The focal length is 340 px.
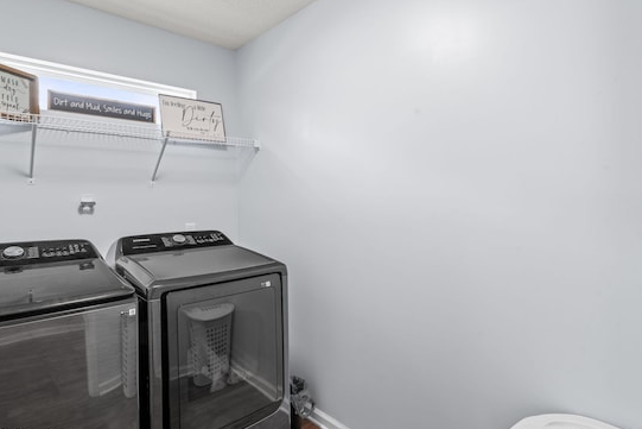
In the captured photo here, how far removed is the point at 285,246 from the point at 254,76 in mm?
1286

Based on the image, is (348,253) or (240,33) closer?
(348,253)

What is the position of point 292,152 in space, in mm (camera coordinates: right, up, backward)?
(-193, 405, -2229)

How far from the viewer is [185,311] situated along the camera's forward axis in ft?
4.60

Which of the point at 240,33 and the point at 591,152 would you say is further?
the point at 240,33

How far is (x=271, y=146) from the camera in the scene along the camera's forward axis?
2394 millimetres

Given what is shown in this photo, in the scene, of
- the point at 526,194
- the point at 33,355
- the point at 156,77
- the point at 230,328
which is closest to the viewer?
the point at 33,355

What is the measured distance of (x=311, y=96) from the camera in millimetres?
2083

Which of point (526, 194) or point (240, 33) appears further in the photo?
point (240, 33)

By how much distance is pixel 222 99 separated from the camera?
2628mm

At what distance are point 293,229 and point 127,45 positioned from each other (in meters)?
1.62

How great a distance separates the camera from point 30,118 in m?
1.58

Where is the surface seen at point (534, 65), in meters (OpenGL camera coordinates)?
(0.76, 0.53, -1.28)

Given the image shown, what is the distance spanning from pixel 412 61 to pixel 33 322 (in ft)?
5.86

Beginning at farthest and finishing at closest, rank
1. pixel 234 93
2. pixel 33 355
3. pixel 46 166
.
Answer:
pixel 234 93 > pixel 46 166 > pixel 33 355

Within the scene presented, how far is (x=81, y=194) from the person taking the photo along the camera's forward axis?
1.97 m

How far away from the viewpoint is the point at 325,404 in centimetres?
209

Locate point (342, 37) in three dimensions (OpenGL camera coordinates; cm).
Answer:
(11, 98, -189)

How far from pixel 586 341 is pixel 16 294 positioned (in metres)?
1.90

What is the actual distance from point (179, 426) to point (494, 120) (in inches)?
68.7

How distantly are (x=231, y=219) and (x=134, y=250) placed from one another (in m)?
0.97

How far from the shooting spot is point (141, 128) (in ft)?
7.35

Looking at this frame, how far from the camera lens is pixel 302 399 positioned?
2.06 m
